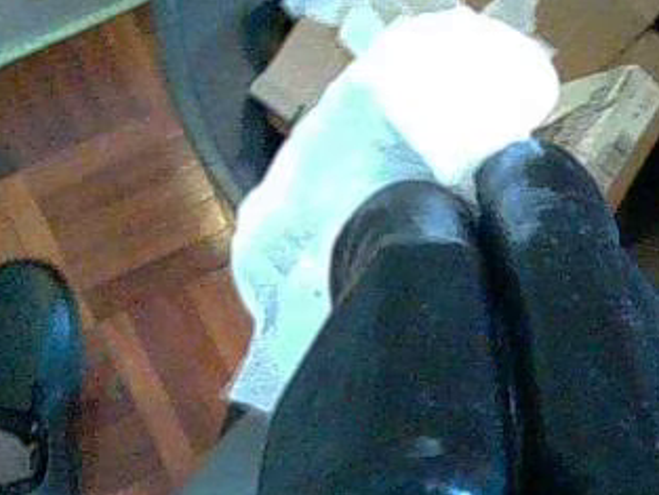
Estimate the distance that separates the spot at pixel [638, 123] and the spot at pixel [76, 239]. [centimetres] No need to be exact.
The distance is about 43 centimetres.
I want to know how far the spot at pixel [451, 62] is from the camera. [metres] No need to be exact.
Around 0.10 metres.
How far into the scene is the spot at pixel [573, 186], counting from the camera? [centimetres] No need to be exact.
8 centimetres, roughly.
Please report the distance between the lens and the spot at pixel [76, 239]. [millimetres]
673 millimetres from the camera.
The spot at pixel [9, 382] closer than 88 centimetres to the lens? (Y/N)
Y
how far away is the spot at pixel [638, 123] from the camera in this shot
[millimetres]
I'd say 422 millimetres.
